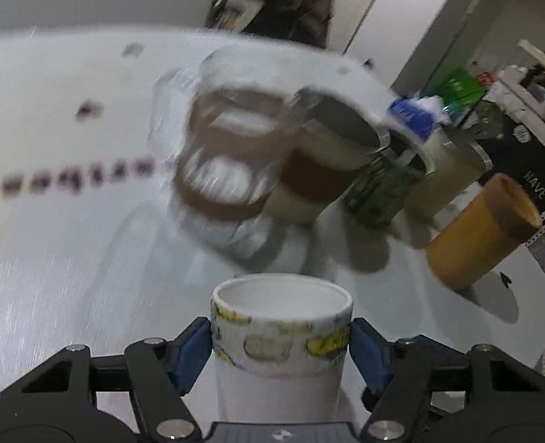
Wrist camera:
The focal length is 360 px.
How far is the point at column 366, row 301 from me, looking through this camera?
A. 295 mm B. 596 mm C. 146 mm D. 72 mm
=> A
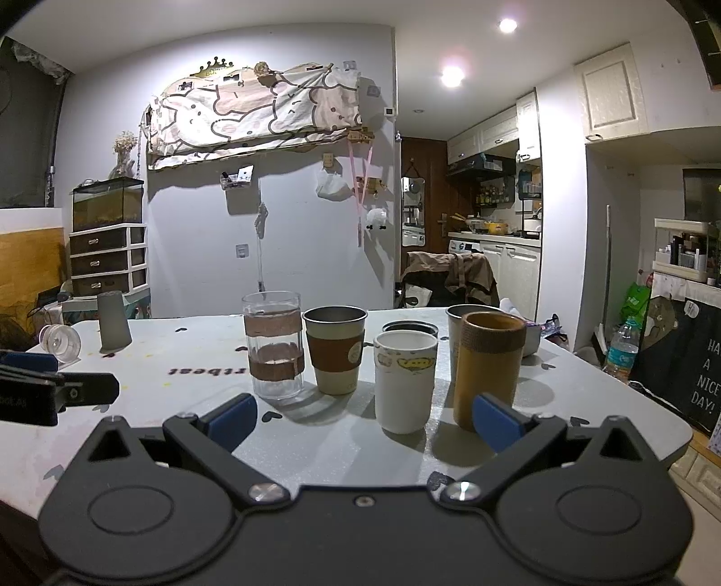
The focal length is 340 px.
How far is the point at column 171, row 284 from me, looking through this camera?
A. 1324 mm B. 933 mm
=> A
